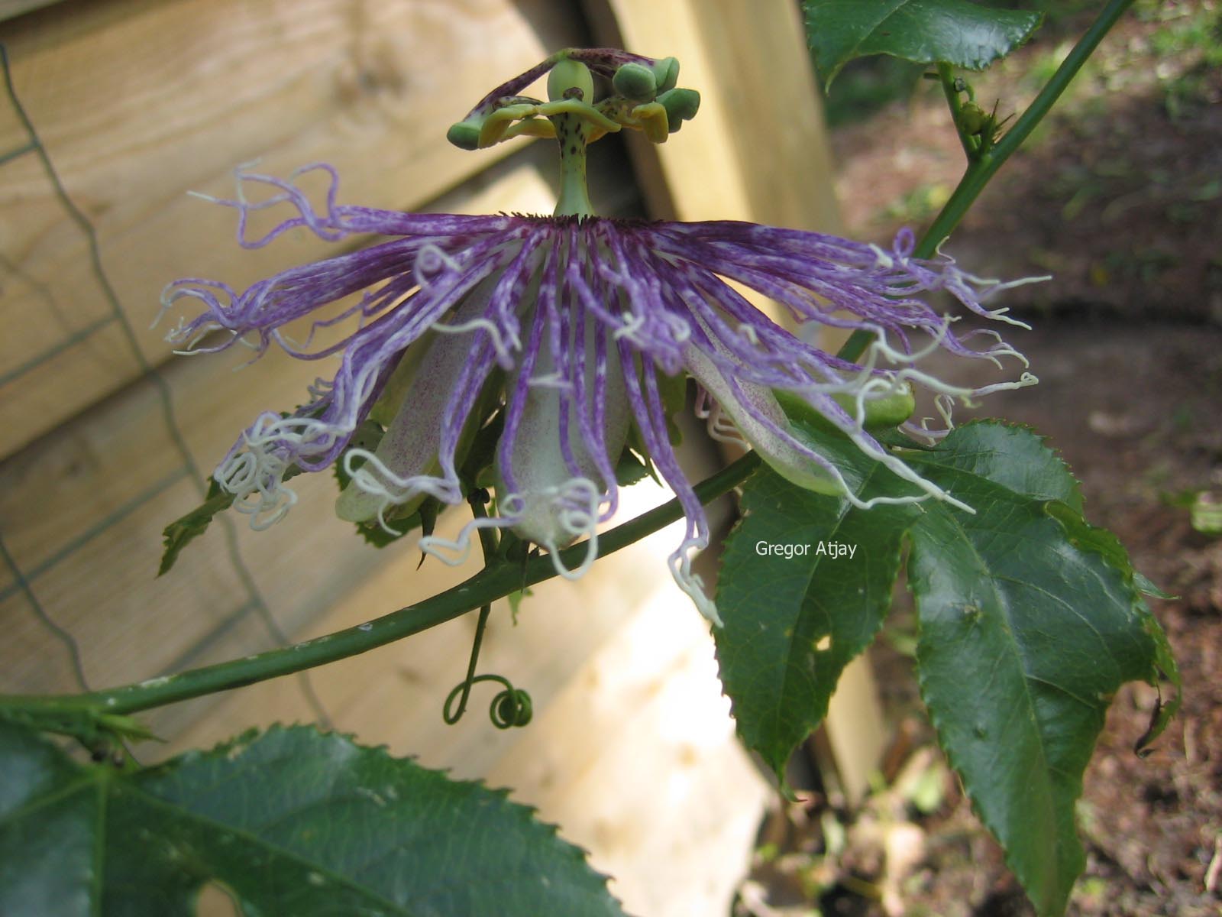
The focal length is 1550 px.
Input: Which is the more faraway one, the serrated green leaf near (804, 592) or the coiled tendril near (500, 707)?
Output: the coiled tendril
